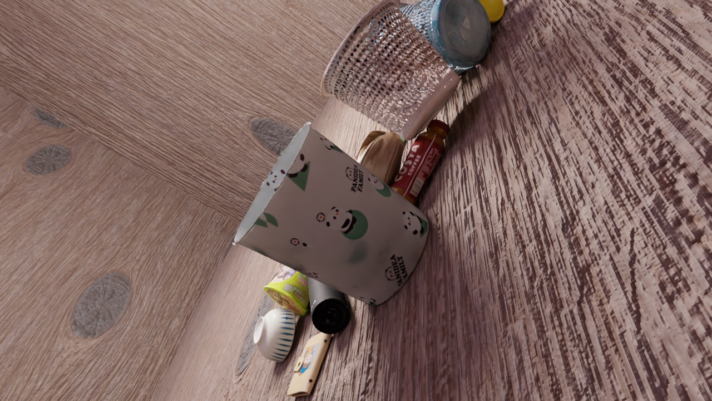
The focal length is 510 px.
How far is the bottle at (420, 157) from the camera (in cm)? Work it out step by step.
Edge pixels: (441, 121), (402, 196)
Real span ≈ 15.7 cm
Span in pixels = √((441 - 402)² + (196 - 121)²) = 85 px
Distance = focal length · real span / span in pixels = 510 · 15.7 / 85 = 94.2 cm
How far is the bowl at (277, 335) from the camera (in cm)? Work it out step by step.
Edge pixels: (276, 308), (276, 362)
Real span ≈ 11.9 cm
Span in pixels = 362 - 308 = 54 px
Distance = focal length · real span / span in pixels = 510 · 11.9 / 54 = 112.4 cm
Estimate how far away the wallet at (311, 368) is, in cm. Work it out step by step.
Edge pixels: (320, 332), (296, 396)
Real span ≈ 12.4 cm
Span in pixels = √((320 - 296)² + (396 - 332)²) = 68 px
Distance = focal length · real span / span in pixels = 510 · 12.4 / 68 = 93.0 cm
